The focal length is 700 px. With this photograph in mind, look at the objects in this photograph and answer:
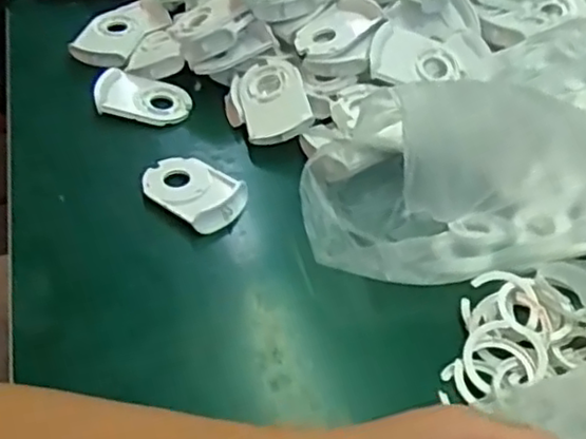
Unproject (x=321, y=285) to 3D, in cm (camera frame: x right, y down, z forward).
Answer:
(2.0, 4.7, 50.0)

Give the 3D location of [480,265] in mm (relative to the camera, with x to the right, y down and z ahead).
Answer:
(134, 33, 506)

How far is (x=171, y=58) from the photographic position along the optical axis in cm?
64.6

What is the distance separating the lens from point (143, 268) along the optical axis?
50.8 centimetres

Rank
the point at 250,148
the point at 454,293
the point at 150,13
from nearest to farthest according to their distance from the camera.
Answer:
the point at 454,293 → the point at 250,148 → the point at 150,13

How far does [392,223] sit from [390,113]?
8.8cm

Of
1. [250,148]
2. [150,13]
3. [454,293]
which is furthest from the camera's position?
[150,13]

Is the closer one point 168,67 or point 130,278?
point 130,278

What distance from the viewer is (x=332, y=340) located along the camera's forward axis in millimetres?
509

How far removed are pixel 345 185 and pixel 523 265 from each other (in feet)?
0.50

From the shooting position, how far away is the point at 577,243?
0.51 m

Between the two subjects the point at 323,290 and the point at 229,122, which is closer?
the point at 323,290

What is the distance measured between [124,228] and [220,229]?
7.3 centimetres

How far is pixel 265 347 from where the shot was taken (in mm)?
466

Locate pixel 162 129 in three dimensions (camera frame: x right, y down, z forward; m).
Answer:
(-0.117, -0.081, 0.624)

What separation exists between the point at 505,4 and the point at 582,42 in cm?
10.8

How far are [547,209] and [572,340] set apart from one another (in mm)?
120

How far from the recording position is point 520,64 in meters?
0.62

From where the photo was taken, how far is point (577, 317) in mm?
484

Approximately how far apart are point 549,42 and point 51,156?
0.44m

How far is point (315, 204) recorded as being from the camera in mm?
535

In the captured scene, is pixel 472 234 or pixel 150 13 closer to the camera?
pixel 472 234

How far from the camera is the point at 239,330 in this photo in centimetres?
47.2
